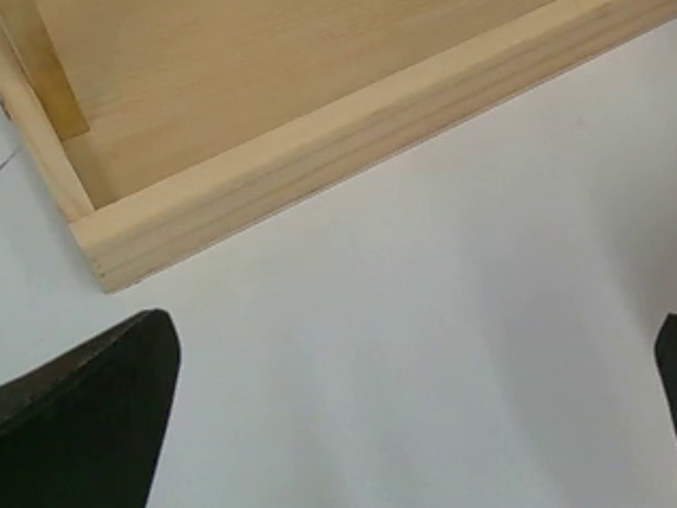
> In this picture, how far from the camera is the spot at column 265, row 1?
The spot at column 265, row 1 sits about 49.0 cm away.
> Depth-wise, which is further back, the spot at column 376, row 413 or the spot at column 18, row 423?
The spot at column 376, row 413 is further away.
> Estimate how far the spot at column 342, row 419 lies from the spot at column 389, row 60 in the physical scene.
I'd say 20.7 cm.
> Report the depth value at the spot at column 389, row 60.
The spot at column 389, row 60 sits about 47.2 cm away.
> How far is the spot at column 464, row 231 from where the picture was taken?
It's roughly 43.3 cm from the lens.
